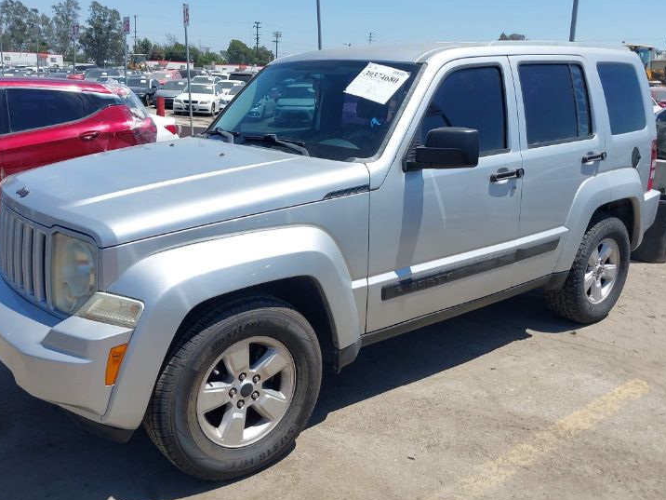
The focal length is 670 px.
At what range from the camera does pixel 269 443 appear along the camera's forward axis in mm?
3186

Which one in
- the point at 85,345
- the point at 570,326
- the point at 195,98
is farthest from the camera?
the point at 195,98

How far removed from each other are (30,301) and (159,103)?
47.1 feet

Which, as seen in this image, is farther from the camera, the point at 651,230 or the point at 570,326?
the point at 651,230

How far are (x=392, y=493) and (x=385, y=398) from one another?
95 cm

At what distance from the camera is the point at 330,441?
11.6 ft

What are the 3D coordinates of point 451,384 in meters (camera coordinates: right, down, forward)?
(0.74, 0.84, 4.24)

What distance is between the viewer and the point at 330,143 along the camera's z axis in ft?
12.0

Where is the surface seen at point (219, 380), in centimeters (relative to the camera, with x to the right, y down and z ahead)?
(-52, 60, 306)

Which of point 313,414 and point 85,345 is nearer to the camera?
point 85,345

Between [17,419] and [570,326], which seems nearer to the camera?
[17,419]

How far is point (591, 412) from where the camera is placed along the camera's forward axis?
3.95 metres

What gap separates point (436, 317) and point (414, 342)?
965 millimetres

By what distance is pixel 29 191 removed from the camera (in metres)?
3.19

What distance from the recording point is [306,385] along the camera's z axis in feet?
10.7

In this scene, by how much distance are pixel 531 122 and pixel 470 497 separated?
2349 millimetres

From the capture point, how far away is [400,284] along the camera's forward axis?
3.60 m

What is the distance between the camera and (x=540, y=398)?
409cm

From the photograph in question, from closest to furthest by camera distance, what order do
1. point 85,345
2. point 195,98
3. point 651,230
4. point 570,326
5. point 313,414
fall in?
point 85,345 → point 313,414 → point 570,326 → point 651,230 → point 195,98

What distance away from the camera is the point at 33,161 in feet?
23.0

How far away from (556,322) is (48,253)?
3948 millimetres

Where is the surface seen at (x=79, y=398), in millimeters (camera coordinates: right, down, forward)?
(-1008, 591, 2636)

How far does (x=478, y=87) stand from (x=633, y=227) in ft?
7.19
